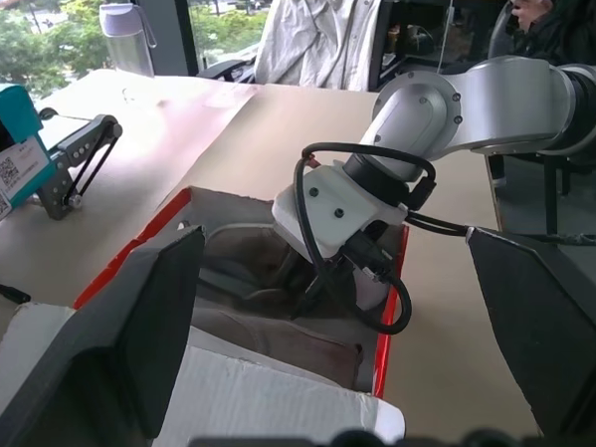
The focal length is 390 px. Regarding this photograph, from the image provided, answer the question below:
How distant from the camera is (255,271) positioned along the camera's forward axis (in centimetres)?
35.4

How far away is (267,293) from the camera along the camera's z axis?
1.121 ft

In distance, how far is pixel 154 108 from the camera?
0.656 meters

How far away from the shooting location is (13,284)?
1.208ft

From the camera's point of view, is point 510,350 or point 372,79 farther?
point 372,79

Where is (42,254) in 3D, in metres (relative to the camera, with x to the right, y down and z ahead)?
(-0.259, 0.031, 0.399)

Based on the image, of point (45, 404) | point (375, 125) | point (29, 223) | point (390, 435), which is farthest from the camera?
point (29, 223)

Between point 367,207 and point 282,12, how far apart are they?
3.271ft

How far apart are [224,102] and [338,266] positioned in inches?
19.24

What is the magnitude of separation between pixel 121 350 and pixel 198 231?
1.71 inches

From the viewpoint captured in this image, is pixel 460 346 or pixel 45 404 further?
pixel 460 346

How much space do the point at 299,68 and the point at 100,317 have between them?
1130mm

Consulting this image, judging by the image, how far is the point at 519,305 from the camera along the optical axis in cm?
7.8

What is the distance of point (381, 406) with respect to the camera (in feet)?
0.659

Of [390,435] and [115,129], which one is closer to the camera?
[390,435]

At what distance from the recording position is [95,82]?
2.484 feet

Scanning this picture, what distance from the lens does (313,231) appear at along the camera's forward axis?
0.226 metres

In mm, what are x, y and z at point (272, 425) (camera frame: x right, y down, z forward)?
(-14, 109, 211)

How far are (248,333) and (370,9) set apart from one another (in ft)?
3.280

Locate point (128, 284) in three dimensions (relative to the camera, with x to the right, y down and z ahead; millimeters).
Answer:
(-30, 11, 71)

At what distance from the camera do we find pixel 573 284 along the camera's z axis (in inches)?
2.69

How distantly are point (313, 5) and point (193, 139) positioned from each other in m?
0.679

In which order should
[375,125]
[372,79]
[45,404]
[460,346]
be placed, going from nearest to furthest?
[45,404], [375,125], [460,346], [372,79]
